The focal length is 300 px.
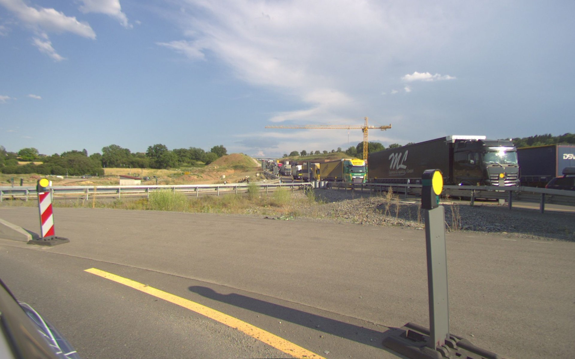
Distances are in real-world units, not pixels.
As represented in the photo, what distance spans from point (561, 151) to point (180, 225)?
2772 cm

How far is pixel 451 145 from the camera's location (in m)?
19.6

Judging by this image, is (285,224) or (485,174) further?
(485,174)

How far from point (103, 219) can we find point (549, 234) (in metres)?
13.1

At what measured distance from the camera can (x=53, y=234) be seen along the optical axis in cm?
700

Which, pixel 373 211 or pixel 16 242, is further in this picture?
pixel 373 211

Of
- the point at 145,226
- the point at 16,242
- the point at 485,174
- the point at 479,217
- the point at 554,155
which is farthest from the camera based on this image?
the point at 554,155

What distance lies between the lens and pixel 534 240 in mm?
6086

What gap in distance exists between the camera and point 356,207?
730 inches

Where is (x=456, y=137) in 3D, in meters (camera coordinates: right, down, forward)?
(11.41, -2.61, 19.61)

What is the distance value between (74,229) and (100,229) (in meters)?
0.87

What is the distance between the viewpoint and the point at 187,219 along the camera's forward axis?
10.1 meters

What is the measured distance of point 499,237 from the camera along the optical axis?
640 cm

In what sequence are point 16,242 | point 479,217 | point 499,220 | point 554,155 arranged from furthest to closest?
point 554,155 → point 479,217 → point 499,220 → point 16,242

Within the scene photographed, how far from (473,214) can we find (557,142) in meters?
19.0

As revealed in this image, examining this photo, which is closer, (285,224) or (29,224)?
(285,224)

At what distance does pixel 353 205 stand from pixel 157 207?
469 inches

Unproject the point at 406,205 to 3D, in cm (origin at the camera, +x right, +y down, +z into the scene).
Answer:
(575, 124, 1395)

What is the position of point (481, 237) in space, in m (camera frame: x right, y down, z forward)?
(4.32, 1.26, 6.50)

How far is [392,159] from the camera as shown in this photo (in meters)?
27.4

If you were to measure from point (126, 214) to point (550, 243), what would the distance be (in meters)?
12.6

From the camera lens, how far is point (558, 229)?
25.8 feet

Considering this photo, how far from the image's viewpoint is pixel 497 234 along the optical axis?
287 inches
